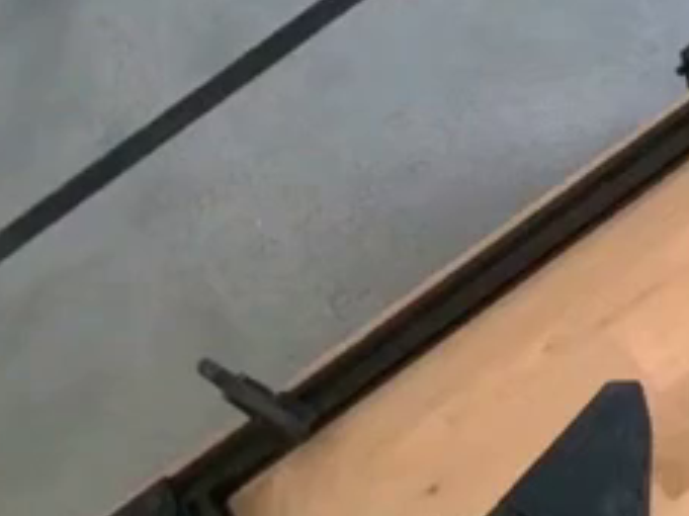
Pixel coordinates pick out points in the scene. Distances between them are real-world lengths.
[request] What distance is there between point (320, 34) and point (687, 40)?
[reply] 0.7 m
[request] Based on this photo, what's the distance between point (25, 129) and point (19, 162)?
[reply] 0.1 m
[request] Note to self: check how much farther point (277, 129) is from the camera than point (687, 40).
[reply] 0.3 m
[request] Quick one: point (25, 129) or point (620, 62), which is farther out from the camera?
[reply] Point (25, 129)
